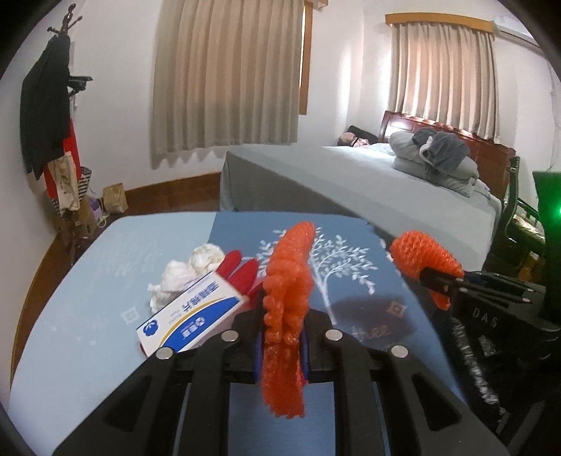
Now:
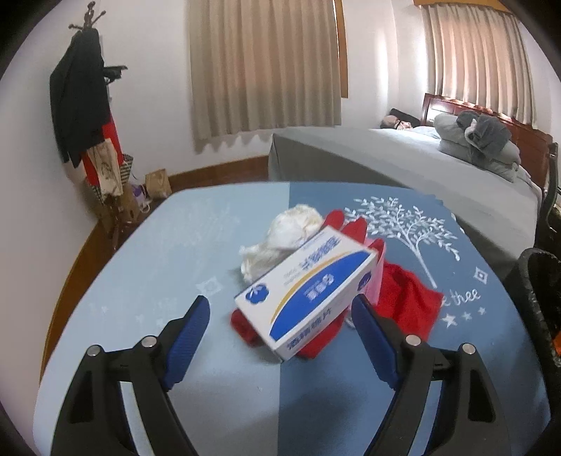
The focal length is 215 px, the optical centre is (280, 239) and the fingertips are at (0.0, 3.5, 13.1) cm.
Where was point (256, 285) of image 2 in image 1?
[151, 320]
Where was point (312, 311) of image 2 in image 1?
[184, 346]
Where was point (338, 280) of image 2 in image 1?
[207, 322]
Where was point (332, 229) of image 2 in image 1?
[216, 274]
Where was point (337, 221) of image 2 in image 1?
[231, 263]
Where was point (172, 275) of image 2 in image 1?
[104, 302]
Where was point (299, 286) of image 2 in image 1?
[178, 325]
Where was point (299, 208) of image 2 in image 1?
[205, 247]
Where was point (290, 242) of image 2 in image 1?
[178, 286]
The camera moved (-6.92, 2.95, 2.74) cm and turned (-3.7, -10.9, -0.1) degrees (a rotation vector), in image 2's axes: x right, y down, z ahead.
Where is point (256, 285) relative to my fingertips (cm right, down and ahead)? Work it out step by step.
Match in image 1: (151, 320)
Lens distortion: too large to triangulate
Estimated depth ≈ 16.0 cm
Right of the camera = (x - centre x) * depth / focal length = (256 - 280) * 16.0 / 215 = -1.8 cm
Down from the camera = (y - centre y) * depth / focal length = (285 - 239) * 16.0 / 215 = 3.4 cm
Offset = (right, down, depth) - fingertips = (-1.8, 3.4, 16.0) - (0.0, 3.5, 13.1) = (-1.8, -0.1, 2.9) cm
Between the fingers? no
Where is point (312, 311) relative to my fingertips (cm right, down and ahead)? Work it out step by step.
Match in image 1: (184, 346)
Lens distortion: too large to triangulate
Estimated depth ≈ 13.4 cm
Right of the camera ≈ 2.0 cm
Down from the camera ≈ 4.7 cm
Offset = (right, down, depth) - fingertips = (2.0, 4.7, 13.4) - (0.0, 3.5, 13.1) = (2.0, 1.2, 0.3) cm
Between the fingers? maybe
